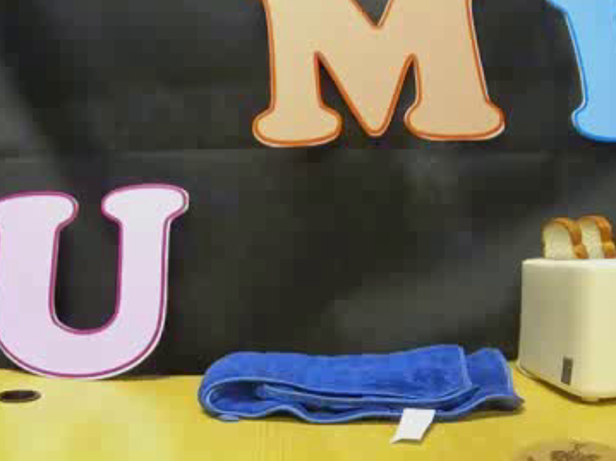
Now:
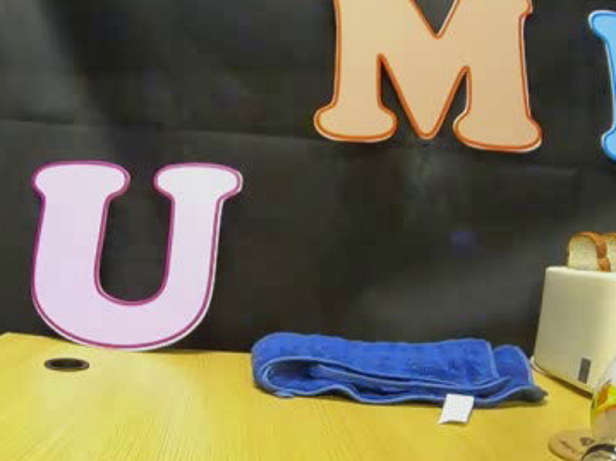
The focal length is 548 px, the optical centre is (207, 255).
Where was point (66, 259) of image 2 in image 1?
[21, 291]
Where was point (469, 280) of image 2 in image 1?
[442, 281]
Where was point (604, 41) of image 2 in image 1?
[563, 14]
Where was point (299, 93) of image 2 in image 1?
[240, 102]
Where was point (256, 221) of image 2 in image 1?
[211, 239]
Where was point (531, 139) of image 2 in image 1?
[492, 125]
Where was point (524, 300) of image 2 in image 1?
[507, 298]
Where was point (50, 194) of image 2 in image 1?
[3, 228]
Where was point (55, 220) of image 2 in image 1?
[9, 253]
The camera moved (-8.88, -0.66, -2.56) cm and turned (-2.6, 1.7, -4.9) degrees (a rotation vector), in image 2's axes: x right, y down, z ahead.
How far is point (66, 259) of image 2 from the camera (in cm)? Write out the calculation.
Same point in image 1: (21, 291)
Lens distortion: too large to triangulate
Depth ≈ 78.2 cm
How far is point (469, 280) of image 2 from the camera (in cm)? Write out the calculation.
Same point in image 1: (442, 281)
Lens distortion: too large to triangulate
Depth ≈ 73.9 cm
